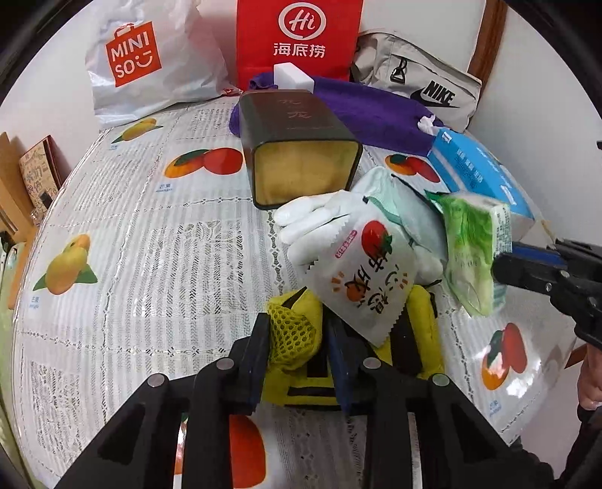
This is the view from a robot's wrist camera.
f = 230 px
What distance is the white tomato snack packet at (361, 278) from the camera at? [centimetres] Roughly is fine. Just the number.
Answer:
11
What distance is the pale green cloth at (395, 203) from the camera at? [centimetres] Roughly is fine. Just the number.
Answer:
17
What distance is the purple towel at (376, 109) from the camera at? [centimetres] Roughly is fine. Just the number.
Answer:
35
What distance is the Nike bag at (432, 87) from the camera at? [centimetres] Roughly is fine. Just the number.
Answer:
32
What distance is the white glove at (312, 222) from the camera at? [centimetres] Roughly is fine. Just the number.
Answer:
16
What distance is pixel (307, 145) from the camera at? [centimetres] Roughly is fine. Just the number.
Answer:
14
